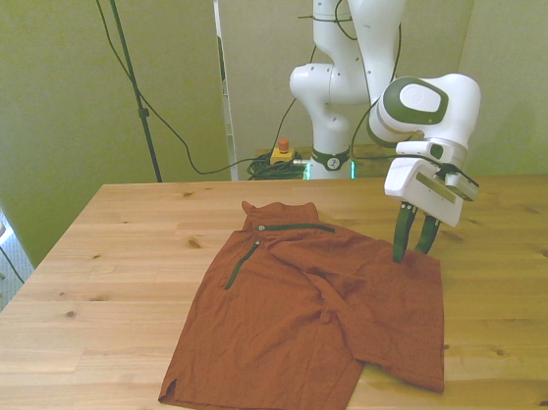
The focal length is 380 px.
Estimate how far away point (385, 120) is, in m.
0.70
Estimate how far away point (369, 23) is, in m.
0.73
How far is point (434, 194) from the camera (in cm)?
67.4
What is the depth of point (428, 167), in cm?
64.6
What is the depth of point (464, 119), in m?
0.66
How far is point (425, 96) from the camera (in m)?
0.66
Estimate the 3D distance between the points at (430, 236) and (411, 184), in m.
0.12
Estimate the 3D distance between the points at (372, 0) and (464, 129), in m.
0.29
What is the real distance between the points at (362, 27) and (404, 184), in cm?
34.1
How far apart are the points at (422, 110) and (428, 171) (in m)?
0.10
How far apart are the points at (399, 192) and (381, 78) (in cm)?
29.3
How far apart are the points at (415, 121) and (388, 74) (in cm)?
17.8
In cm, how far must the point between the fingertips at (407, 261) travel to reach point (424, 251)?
4.1
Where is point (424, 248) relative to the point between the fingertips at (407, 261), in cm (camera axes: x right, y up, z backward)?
3.7, 2.1, -1.4
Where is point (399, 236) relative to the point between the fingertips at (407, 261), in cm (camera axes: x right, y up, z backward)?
-2.1, 4.5, 2.1
